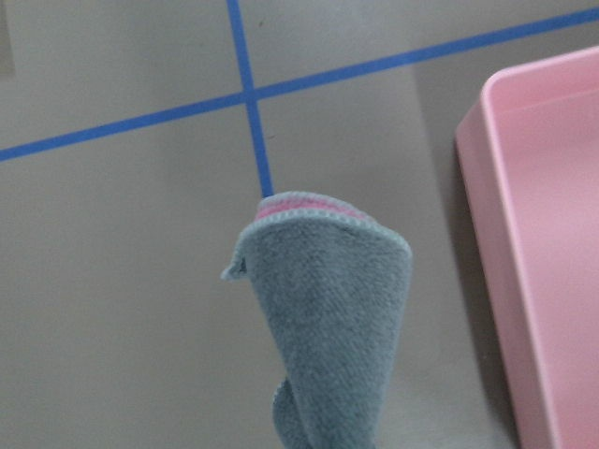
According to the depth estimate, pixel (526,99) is 325 millimetres from the camera.
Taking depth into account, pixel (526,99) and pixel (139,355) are 386 millimetres apart.
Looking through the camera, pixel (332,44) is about 366 millimetres away.
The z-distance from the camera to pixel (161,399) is 390 millimetres.
